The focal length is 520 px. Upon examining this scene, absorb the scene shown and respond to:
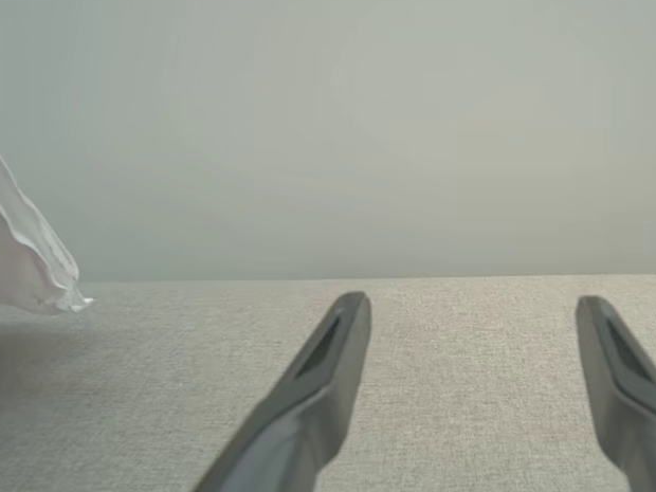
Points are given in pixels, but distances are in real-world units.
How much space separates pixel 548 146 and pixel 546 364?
0.321 metres

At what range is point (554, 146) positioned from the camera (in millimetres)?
546

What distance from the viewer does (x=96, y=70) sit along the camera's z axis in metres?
0.649

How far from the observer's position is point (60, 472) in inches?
11.19

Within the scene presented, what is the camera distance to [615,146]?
1.731 feet

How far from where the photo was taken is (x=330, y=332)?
99 mm

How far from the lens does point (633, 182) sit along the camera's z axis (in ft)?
1.766

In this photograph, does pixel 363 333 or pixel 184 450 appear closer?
pixel 363 333

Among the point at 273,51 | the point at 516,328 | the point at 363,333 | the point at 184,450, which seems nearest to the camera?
the point at 363,333

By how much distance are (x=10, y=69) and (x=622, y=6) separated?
0.672 meters

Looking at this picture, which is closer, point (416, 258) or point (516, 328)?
point (516, 328)

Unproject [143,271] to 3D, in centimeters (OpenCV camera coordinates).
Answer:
(-23.7, 3.5, 76.5)

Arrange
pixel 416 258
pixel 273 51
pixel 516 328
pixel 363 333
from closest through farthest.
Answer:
pixel 363 333 < pixel 516 328 < pixel 273 51 < pixel 416 258

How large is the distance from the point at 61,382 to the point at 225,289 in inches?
5.62

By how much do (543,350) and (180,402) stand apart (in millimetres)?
224

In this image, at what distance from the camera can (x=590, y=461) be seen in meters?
0.237

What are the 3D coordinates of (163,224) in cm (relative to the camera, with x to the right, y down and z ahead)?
(-20.0, -2.6, 72.3)

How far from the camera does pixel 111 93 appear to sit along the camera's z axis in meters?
0.657

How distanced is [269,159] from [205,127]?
78 mm

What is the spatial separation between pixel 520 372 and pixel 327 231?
391mm

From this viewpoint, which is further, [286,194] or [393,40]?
[286,194]

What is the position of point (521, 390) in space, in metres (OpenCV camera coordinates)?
(0.113, 0.087, 0.292)

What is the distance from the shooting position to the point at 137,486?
0.885ft
